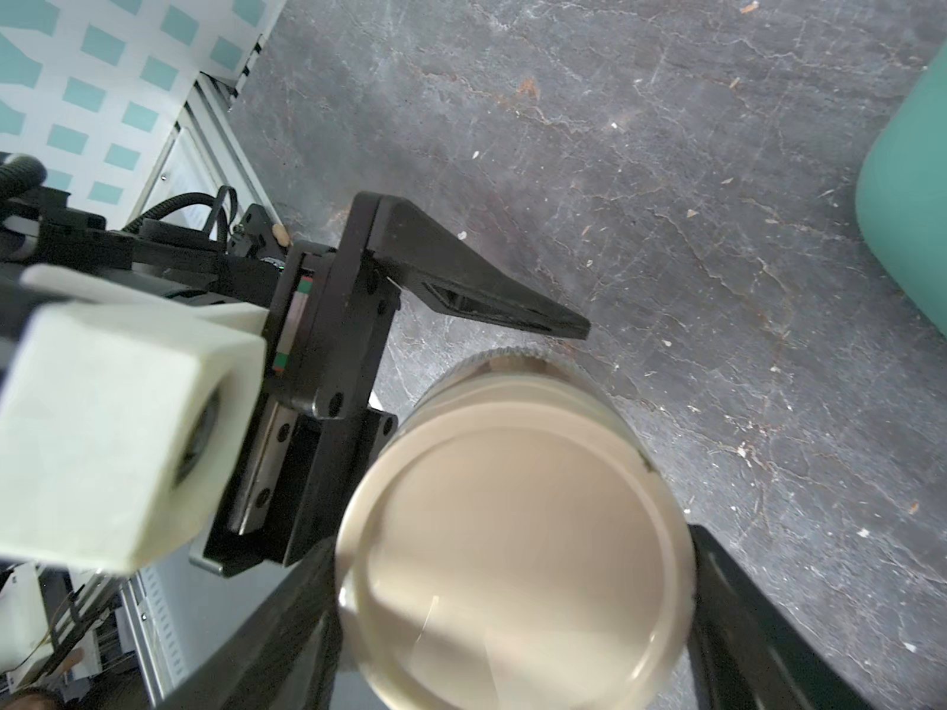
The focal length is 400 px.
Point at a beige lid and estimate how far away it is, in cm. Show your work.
Pixel: (514, 554)
Edges: (340, 528), (688, 528)
Size in pixels = 688 − 340 = 348 px
Physical size ≈ 7.6 cm
Distance = focal length × physical size / size in pixels = 400 × 7.6 / 348 = 8.7 cm
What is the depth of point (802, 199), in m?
0.220
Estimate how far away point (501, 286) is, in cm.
15.3
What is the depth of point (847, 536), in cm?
21.2
